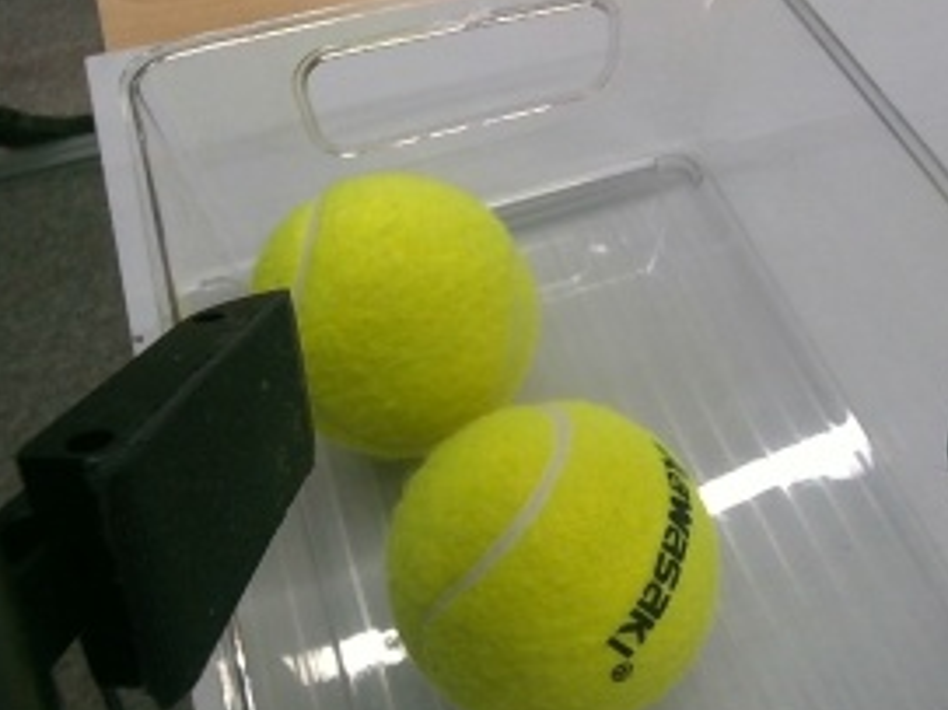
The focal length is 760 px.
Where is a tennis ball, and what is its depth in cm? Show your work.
Location: (550, 536)
Opposite edges: (408, 642), (699, 496)
Span in the image = sqrt((699 - 408)**2 + (642 - 496)**2) = 326 px
Actual span ~ 6.2 cm
Distance from the camera = focal length * actual span / span in the image = 760 * 6.2 / 326 = 14.5 cm
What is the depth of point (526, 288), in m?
0.173
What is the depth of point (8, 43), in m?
1.202
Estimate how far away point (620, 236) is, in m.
0.233
